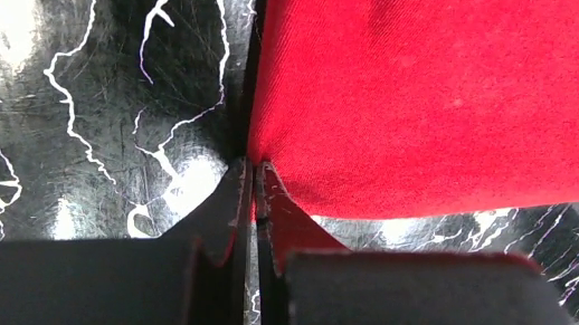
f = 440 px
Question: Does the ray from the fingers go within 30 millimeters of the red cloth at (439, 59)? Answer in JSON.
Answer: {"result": false}

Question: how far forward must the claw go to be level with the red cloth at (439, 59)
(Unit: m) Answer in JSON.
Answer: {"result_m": 0.020}

